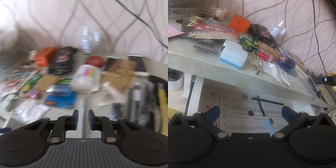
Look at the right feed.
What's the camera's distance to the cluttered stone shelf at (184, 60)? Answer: 11.2 centimetres
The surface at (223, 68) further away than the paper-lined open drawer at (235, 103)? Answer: nope
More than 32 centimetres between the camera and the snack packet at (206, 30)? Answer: nope
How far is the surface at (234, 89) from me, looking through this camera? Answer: 30.1 centimetres
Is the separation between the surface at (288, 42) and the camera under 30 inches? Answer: yep
